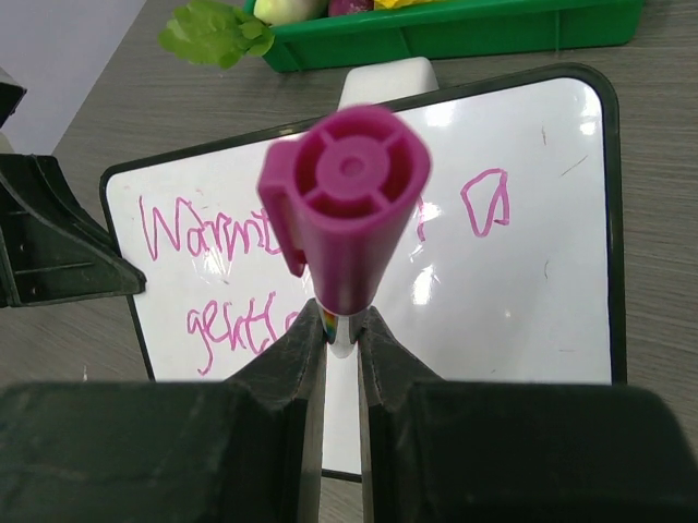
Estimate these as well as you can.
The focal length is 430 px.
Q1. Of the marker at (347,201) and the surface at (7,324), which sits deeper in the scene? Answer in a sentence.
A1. I'd go with the surface at (7,324).

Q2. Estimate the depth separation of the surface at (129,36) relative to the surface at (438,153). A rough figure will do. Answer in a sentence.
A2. The surface at (129,36) is 0.47 metres farther back.

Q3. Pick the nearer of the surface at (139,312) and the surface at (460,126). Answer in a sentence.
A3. Pretty sure it's the surface at (460,126).

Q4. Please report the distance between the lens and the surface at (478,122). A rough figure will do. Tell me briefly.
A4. Approximately 0.18 metres.

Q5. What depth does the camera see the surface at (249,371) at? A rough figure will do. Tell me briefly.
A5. Roughly 0.08 metres from the viewpoint.

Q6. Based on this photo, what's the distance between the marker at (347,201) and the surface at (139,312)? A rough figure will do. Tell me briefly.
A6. About 0.30 metres, straight-line.

